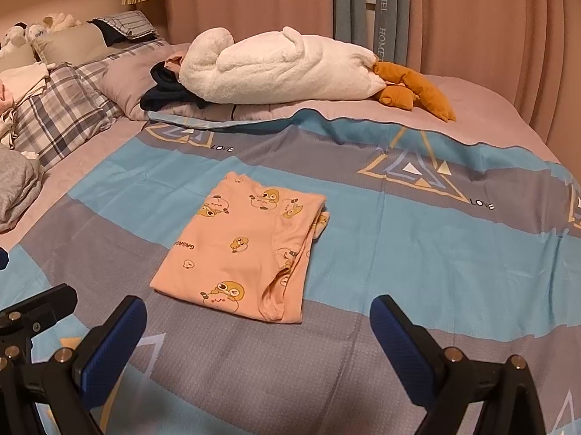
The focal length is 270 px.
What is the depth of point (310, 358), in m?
0.245
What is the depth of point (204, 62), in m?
0.589
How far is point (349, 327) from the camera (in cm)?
26.6
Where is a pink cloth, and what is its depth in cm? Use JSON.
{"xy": [239, 258], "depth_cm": 31.8}
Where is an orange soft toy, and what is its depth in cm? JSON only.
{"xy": [409, 87], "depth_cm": 61.2}
